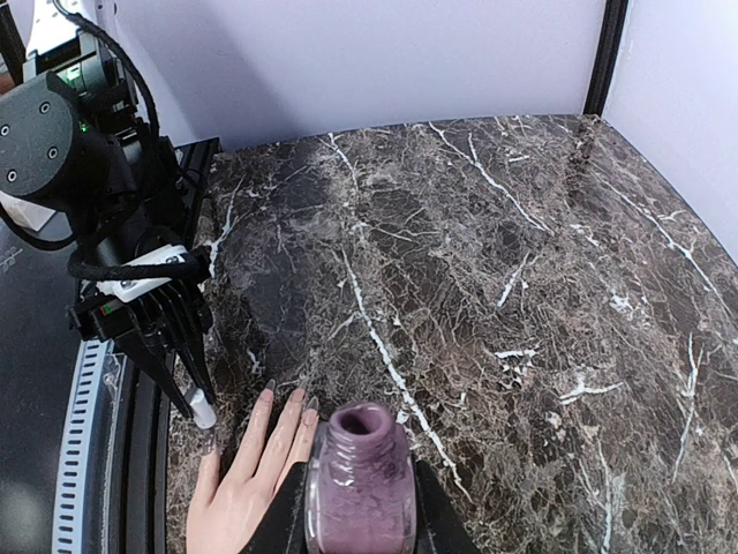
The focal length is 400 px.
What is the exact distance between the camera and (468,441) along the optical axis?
0.29 meters

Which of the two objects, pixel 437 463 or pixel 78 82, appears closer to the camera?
pixel 78 82

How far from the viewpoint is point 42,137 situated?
143 mm

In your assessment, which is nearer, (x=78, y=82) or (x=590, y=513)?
(x=78, y=82)

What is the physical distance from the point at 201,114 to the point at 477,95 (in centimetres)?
48.5

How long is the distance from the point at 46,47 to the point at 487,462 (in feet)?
1.52

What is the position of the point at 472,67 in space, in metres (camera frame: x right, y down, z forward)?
(0.197, -0.362, 0.598)

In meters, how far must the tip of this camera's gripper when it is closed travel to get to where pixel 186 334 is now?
0.11

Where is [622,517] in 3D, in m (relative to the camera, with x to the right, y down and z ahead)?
(0.210, 0.191, 0.226)

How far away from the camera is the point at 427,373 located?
12.99 inches

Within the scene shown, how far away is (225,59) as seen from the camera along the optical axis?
20.84 inches

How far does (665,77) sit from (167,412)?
827 millimetres

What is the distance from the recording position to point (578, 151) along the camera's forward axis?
0.54 metres

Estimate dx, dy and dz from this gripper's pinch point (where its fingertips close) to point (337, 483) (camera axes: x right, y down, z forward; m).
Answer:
(-0.004, -0.015, -0.029)

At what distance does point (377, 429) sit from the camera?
0.218ft

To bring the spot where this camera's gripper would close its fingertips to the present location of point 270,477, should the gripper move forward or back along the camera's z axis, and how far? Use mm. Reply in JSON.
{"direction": "forward", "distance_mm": 163}

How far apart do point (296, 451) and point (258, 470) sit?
3.2 centimetres

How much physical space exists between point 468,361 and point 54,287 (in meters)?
0.52

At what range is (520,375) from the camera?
1.049 ft

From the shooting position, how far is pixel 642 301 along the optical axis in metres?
0.35

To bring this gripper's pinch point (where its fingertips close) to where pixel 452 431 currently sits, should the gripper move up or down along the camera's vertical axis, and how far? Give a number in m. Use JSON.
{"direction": "down", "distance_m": 0.071}

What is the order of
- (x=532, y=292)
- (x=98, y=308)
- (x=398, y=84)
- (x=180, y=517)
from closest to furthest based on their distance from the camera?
(x=98, y=308)
(x=180, y=517)
(x=532, y=292)
(x=398, y=84)

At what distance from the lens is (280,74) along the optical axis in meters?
0.56

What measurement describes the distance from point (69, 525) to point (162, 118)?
1.973 feet

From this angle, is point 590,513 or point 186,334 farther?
point 590,513

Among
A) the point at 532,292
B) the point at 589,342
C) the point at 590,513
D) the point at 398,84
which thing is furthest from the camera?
the point at 398,84

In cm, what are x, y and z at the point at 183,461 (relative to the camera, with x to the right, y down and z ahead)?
(-14.7, 15.4, 28.7)
